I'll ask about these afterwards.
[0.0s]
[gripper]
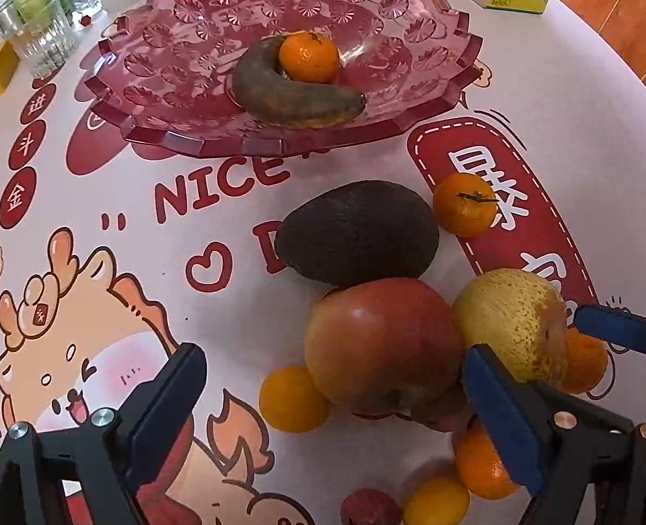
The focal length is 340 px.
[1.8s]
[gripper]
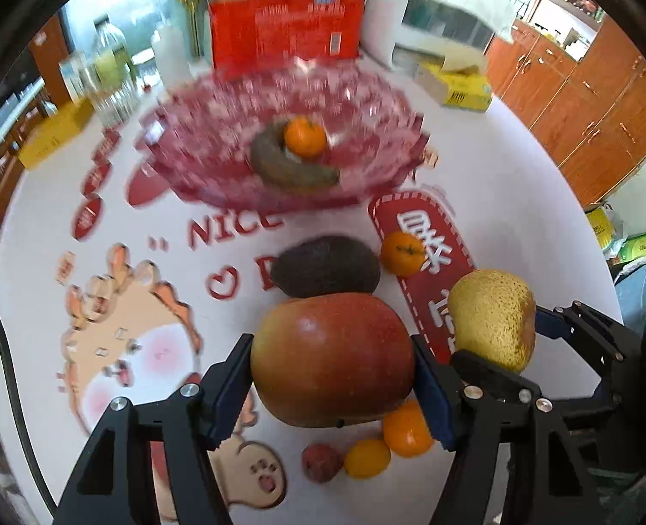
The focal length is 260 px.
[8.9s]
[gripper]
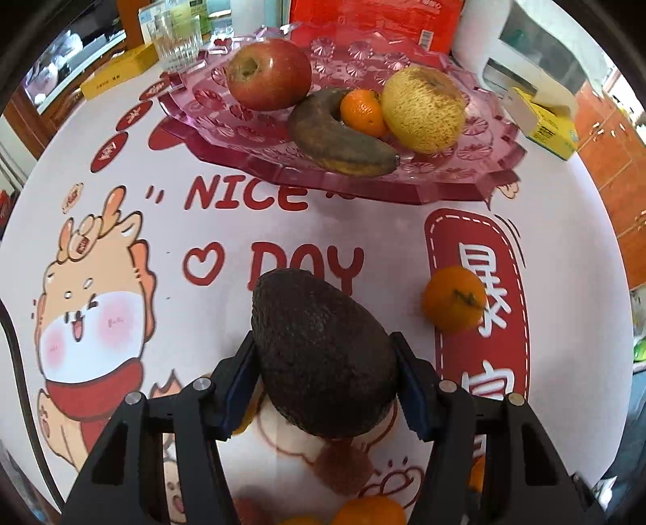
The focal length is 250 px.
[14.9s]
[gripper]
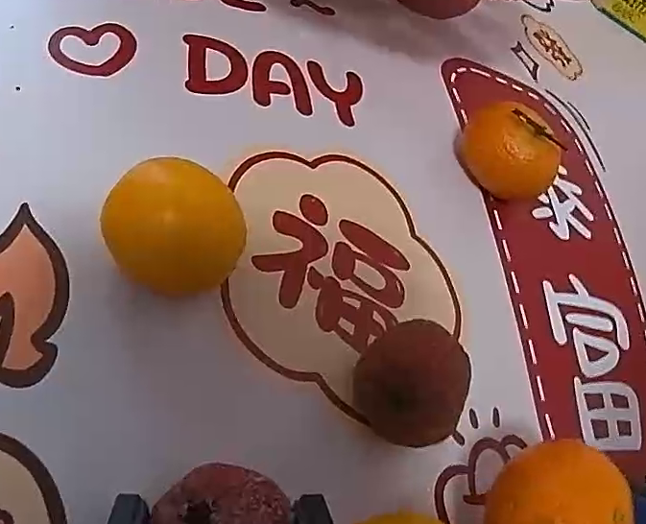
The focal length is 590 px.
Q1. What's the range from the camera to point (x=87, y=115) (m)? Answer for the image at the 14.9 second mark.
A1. The depth is 0.164 meters.

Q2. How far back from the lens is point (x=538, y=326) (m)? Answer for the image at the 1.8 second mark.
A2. I'd estimate 0.131 meters.

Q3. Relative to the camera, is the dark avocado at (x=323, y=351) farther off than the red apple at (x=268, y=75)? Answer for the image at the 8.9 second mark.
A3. No.

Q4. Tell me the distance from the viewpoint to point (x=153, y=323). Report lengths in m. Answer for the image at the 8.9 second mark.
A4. I'd say 0.129 meters.

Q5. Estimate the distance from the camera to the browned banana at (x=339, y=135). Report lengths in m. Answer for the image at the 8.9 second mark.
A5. I'd estimate 0.129 meters.

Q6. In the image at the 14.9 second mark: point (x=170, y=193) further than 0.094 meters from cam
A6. Yes.

